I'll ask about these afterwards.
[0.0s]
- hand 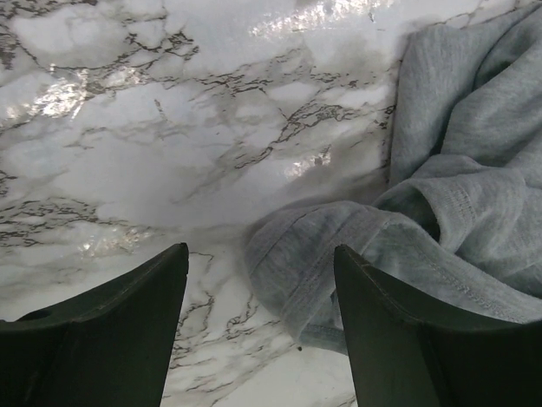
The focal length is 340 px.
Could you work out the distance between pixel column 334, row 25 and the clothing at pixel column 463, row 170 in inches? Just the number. 3.6
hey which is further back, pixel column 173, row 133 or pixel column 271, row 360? pixel column 271, row 360
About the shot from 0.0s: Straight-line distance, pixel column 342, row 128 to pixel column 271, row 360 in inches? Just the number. 6.1
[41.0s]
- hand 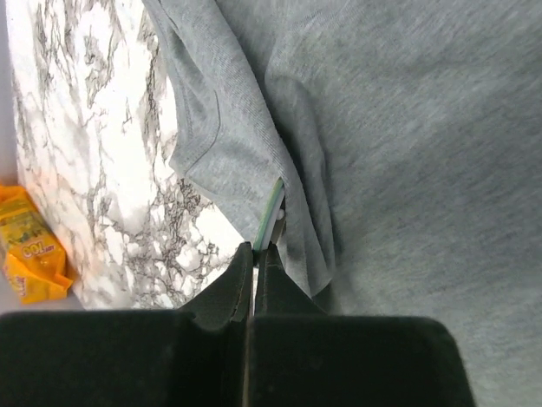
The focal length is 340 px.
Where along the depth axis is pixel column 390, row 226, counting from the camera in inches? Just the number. 6.3
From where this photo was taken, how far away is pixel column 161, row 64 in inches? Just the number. 9.1
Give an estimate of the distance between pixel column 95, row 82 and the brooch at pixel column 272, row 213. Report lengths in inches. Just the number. 9.7
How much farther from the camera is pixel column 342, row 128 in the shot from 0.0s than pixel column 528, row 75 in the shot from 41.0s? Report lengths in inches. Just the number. 2.8
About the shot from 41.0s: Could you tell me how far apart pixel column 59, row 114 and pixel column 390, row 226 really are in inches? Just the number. 14.7
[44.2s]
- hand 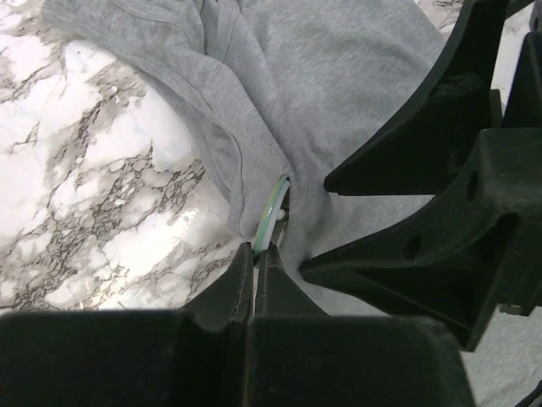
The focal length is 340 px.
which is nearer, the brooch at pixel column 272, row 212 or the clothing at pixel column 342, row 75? brooch
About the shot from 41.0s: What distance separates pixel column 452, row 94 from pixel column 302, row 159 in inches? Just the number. 2.7
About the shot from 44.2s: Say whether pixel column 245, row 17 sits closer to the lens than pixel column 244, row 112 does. No
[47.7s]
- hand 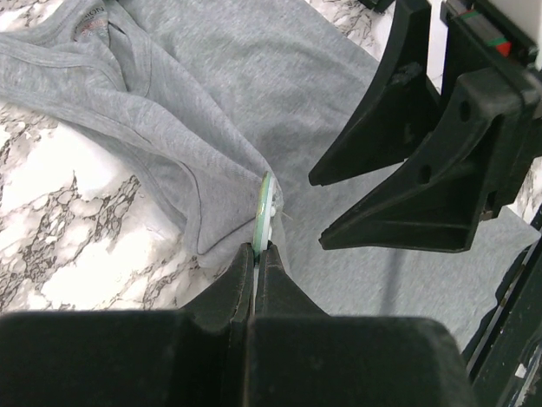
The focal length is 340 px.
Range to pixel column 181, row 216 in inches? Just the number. 11.6
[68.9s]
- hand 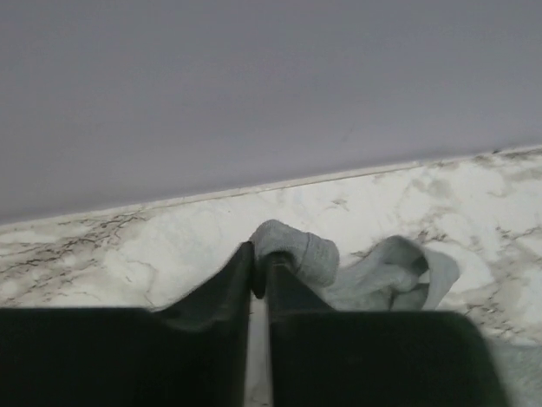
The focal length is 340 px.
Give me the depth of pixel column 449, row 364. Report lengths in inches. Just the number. 1.2
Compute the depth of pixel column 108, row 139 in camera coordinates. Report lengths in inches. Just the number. 7.7
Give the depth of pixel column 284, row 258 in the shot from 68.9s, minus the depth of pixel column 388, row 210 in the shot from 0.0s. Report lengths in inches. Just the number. -1.3
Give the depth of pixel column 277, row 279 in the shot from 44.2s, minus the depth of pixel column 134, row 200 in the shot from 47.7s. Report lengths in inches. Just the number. -7.6
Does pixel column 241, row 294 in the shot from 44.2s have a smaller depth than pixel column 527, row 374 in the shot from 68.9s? Yes
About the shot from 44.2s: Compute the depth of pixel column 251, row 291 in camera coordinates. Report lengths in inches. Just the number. 3.6
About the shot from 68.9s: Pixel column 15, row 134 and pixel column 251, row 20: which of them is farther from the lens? pixel column 15, row 134
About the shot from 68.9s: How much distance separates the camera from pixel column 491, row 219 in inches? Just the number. 13.4
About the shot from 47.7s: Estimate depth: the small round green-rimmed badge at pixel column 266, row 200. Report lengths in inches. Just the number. 5.5
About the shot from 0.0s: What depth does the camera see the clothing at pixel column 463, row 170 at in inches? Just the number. 6.1
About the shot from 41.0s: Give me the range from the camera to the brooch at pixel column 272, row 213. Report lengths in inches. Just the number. 5.4
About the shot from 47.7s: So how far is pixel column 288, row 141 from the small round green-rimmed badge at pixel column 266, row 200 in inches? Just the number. 7.8
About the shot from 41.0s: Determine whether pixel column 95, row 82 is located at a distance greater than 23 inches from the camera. No
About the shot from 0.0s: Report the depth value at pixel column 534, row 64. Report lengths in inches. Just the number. 6.0
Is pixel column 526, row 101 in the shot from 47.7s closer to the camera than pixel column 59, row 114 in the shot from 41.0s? Yes
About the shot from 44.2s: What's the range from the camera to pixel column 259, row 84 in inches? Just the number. 10.2
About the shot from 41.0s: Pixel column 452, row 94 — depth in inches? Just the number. 4.8
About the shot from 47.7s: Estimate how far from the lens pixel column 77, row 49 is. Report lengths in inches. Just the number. 10.4
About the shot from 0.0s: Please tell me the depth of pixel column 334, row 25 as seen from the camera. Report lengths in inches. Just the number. 6.3
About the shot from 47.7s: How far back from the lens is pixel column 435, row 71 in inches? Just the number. 14.9
